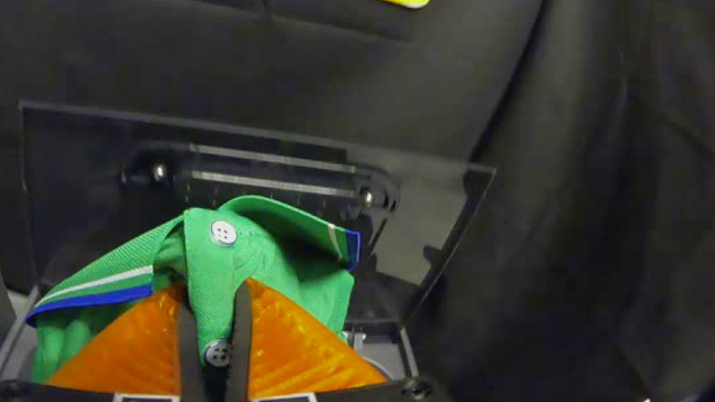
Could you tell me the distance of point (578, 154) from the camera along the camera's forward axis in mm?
709

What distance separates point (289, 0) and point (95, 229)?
492mm

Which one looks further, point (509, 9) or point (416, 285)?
point (509, 9)

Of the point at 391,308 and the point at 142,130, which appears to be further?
the point at 391,308

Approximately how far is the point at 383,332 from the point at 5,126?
688mm

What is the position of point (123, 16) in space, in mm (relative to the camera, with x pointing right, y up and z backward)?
(-336, 309, -500)

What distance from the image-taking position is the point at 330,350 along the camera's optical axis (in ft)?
0.349

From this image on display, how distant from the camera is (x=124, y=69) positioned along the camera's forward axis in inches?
21.68

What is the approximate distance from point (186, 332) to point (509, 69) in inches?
33.17

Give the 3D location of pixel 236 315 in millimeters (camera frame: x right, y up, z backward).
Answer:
(-33, -40, -120)

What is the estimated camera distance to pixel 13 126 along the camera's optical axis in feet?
1.752

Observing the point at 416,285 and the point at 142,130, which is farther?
the point at 416,285

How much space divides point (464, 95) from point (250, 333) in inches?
30.23

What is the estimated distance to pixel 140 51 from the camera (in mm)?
542

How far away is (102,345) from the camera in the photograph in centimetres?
9.1

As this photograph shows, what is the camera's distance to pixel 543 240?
2.513ft

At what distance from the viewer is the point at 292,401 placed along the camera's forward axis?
7.7 cm
